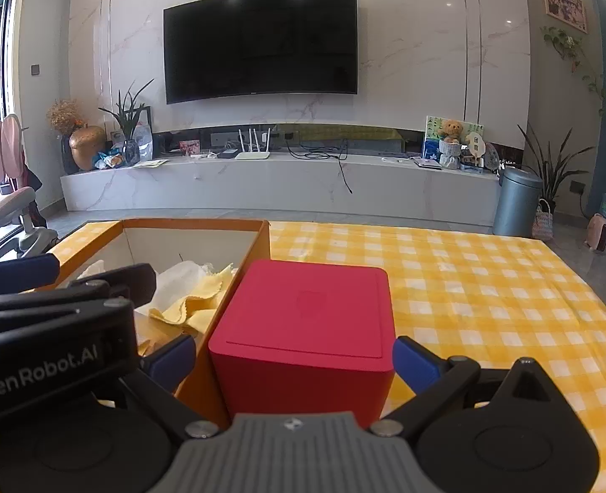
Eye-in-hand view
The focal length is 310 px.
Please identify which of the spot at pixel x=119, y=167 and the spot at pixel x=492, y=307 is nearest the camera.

spot at pixel x=492, y=307

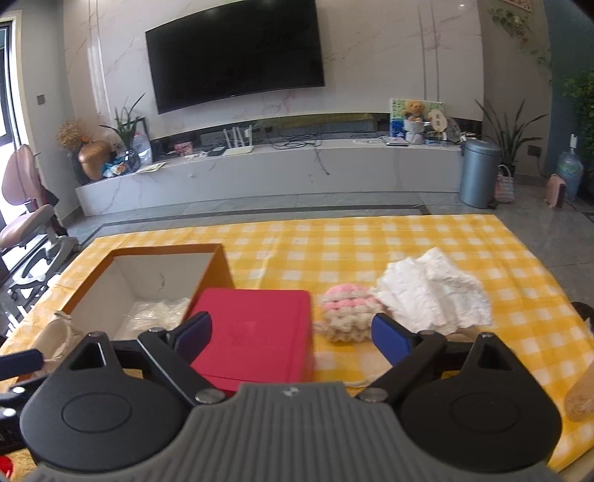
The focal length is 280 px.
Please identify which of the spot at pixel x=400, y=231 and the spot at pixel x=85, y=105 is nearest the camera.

spot at pixel x=400, y=231

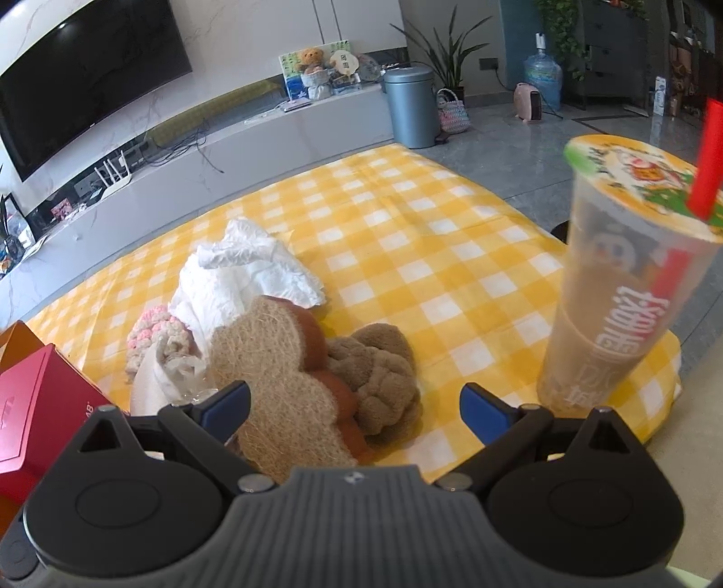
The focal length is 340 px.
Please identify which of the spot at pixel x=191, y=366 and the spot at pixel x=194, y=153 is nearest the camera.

spot at pixel x=191, y=366

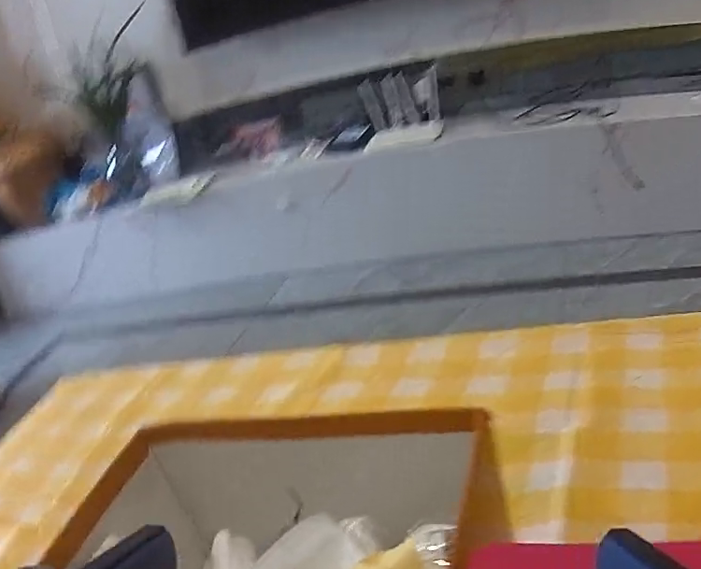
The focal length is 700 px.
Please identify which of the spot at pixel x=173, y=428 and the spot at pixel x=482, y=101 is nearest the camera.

spot at pixel x=173, y=428

